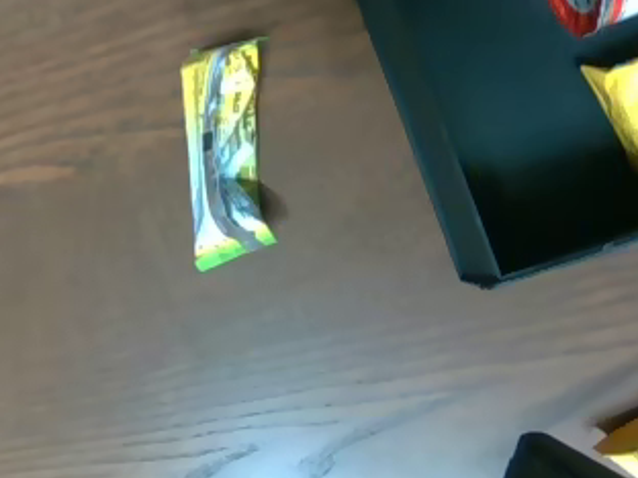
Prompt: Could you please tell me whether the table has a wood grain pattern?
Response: Yes, it does.

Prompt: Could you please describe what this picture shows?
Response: A shiny yellow and green packet lies on a brown wooden surface beside a dark open box with a yellow item and a red item partly visible inside.

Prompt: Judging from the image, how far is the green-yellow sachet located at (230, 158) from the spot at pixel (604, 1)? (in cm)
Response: Roughly 18.3 cm

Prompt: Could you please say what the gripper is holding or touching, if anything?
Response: Nothing that can be seen.

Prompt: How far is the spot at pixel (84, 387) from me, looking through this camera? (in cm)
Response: Roughly 37.7 cm

